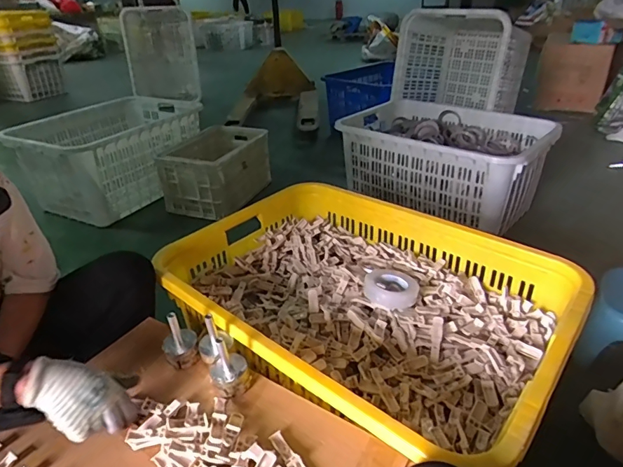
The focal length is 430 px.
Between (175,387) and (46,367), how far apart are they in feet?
0.688

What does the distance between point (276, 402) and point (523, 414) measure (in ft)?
1.225

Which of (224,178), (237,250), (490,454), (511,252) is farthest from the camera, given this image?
(224,178)

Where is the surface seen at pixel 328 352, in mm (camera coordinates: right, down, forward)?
(35, 243, 890)

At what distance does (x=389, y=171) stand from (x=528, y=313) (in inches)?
45.73

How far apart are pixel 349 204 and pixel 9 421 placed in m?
0.928

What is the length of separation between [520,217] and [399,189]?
0.670 meters

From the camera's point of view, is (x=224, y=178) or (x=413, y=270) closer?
(x=413, y=270)

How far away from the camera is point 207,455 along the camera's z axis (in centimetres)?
62.3

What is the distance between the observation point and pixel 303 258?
119.0 cm

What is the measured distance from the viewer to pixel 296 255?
3.931 feet

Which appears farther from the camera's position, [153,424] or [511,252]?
[511,252]

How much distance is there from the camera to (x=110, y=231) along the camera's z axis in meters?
1.959

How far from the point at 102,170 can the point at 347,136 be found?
1.146 metres

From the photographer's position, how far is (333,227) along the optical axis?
1326 millimetres

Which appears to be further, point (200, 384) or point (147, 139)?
point (147, 139)

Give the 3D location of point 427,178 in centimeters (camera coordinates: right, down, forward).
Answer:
(53.1, -25.1, 197.9)

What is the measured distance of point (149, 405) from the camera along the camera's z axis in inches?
27.84

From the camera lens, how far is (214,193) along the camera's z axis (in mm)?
2051

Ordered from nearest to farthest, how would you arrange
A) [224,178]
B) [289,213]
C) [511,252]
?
[511,252], [289,213], [224,178]

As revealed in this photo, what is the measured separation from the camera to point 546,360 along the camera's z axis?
0.708 m

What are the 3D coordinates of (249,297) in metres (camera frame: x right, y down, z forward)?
(-0.155, 0.160, 1.095)

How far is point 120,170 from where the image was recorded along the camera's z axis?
2046 millimetres
